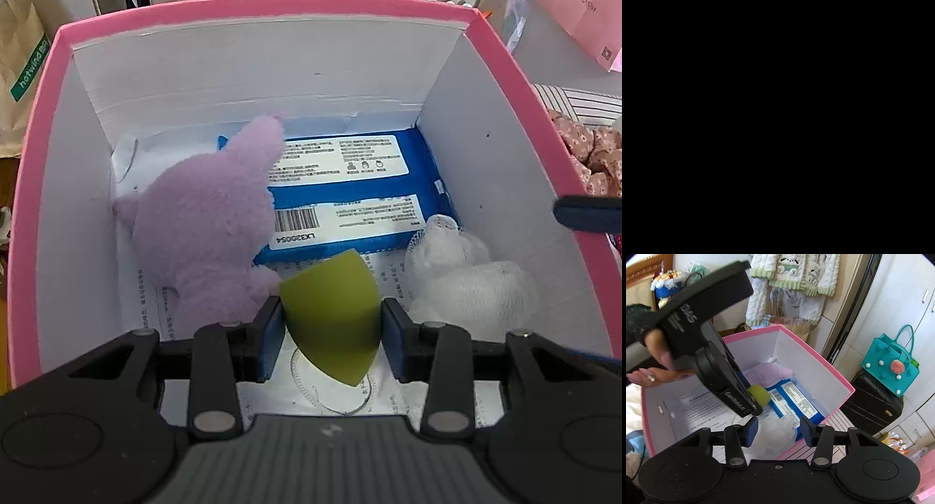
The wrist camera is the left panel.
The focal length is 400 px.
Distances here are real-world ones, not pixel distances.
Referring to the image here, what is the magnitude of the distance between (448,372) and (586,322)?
0.100 meters

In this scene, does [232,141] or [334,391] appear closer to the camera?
[232,141]

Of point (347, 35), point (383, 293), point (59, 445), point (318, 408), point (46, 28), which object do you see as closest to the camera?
point (59, 445)

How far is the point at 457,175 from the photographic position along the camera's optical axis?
0.218 m

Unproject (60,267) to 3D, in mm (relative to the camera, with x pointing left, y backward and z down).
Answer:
(92, -125, 8)

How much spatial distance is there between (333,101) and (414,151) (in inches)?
2.42

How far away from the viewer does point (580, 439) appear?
0.154ft

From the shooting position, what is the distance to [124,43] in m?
0.143

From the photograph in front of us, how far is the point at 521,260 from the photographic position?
0.574 feet

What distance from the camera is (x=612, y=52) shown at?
0.599m

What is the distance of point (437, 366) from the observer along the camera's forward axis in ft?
0.284

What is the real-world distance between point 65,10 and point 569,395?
1.202 metres

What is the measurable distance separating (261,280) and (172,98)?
0.104 meters

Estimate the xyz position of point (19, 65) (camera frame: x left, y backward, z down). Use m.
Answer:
(0.641, -0.617, -0.380)

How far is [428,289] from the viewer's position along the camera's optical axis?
0.543 ft

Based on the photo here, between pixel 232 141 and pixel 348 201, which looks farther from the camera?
pixel 348 201

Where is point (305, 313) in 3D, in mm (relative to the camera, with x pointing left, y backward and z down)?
(2, -149, 23)

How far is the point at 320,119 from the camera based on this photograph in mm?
227

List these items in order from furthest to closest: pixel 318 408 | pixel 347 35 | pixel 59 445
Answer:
pixel 318 408
pixel 347 35
pixel 59 445

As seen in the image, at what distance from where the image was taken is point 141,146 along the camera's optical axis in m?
0.214

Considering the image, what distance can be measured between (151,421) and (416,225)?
0.189 m

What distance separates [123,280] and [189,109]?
0.099m
